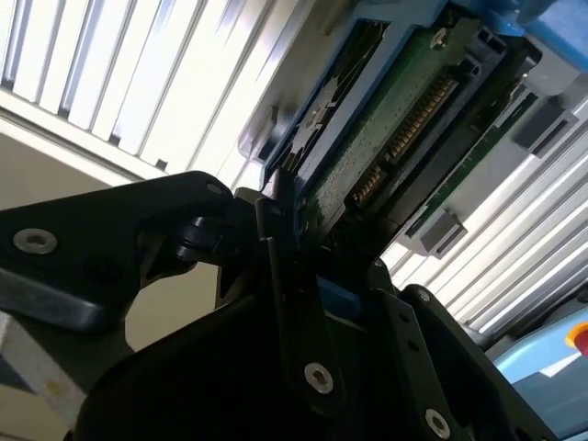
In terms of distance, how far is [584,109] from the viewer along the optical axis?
0.276 m

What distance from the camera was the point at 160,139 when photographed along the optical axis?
0.297m

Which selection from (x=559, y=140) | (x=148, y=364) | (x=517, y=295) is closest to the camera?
(x=148, y=364)

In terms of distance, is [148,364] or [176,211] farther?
[176,211]

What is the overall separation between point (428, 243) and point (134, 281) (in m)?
0.288

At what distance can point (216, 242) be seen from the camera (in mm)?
107

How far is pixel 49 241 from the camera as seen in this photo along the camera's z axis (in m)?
0.070

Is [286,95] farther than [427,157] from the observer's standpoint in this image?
Yes

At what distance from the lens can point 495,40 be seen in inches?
3.55

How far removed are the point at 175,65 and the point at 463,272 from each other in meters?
0.320

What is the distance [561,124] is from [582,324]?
0.677ft

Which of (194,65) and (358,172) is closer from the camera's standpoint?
(358,172)

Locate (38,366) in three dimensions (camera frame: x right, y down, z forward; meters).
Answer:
(-0.043, 0.025, 0.061)

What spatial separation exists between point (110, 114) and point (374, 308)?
0.893 ft

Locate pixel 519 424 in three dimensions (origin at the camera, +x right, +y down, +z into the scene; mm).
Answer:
(51, 46, 80)

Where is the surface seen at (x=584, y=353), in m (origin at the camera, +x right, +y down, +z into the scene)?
(0.274, 0.126, 0.338)

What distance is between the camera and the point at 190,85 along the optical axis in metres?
0.275

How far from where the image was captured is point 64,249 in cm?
7.0

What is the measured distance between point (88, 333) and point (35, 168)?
31.8 centimetres

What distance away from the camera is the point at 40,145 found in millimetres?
301

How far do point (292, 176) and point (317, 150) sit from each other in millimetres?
17

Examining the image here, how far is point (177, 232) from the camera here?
0.333 feet

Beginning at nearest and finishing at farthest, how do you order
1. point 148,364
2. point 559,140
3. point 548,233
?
point 148,364 → point 559,140 → point 548,233
